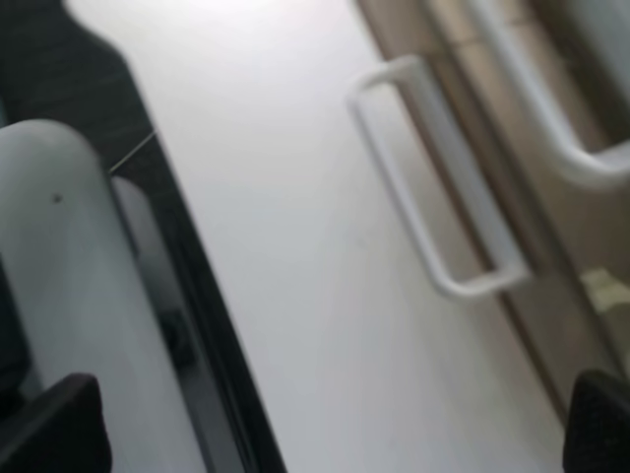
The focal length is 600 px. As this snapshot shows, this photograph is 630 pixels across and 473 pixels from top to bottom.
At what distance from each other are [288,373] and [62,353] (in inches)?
10.25

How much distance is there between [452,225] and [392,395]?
0.384 ft

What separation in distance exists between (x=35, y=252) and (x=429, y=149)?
418 millimetres

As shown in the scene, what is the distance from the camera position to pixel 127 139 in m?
1.244

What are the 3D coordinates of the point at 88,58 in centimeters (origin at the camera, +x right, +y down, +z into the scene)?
(-48.5, -37.9, 128.3)

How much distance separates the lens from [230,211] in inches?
15.81

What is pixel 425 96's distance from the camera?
26.5 centimetres

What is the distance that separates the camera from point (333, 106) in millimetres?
413

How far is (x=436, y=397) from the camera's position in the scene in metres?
0.376

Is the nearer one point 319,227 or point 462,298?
point 462,298

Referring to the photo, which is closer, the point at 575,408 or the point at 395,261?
the point at 575,408

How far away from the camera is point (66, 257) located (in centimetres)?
55.8

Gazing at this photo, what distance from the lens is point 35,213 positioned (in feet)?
1.855

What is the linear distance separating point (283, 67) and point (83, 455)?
14.10 inches

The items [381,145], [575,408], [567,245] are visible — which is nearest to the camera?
[575,408]

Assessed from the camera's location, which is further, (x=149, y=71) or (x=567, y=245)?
(x=149, y=71)

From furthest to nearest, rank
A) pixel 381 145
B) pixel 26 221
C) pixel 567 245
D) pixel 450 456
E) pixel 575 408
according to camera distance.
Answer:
pixel 26 221 > pixel 450 456 > pixel 381 145 > pixel 567 245 > pixel 575 408

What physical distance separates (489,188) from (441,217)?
0.477ft

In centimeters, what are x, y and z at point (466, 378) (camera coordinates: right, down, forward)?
(9.3, 8.9, 37.8)

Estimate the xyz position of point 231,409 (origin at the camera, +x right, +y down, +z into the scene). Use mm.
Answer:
(-95, 192, 672)

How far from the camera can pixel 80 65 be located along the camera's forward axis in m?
1.281

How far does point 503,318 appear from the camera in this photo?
1.262 ft

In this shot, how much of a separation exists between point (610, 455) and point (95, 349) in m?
0.504
